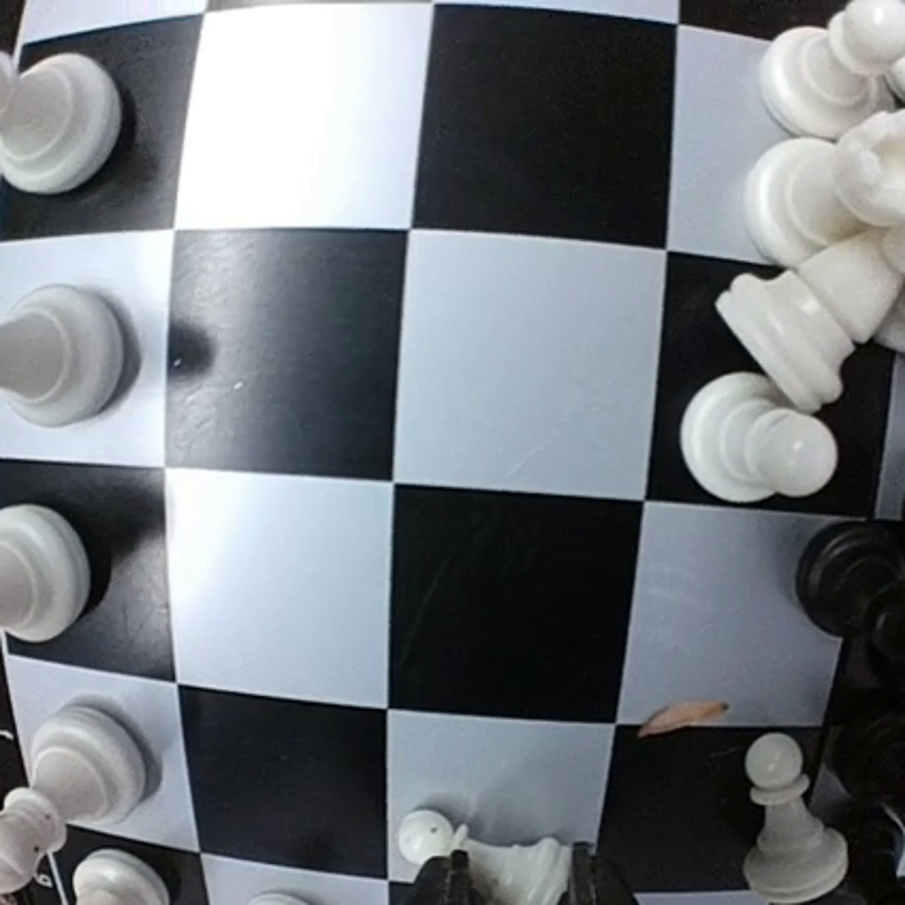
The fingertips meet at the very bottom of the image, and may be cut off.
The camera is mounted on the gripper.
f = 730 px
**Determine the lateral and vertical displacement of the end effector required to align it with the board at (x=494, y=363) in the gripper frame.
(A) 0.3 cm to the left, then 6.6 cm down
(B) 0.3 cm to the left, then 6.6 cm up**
(B)

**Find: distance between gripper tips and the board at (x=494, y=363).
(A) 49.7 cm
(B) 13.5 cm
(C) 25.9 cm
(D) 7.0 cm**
(D)

